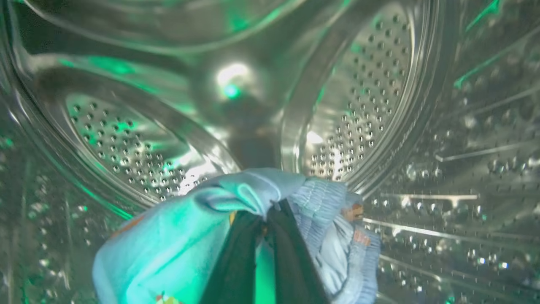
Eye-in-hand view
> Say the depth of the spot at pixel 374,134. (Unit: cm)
approximately 29.6 centimeters
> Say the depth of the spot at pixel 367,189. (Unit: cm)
approximately 32.0 centimeters
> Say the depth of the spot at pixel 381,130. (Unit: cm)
approximately 29.3 centimeters
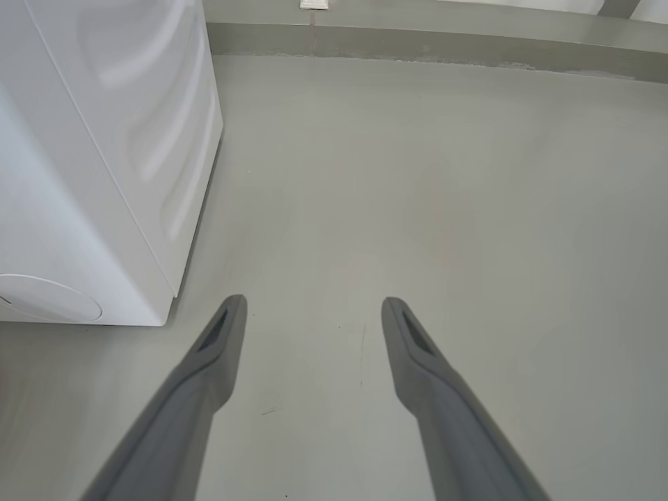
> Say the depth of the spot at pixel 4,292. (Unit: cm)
approximately 29.7 centimeters
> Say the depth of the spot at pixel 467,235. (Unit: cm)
approximately 51.4 centimeters
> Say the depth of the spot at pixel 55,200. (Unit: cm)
approximately 20.7 centimeters
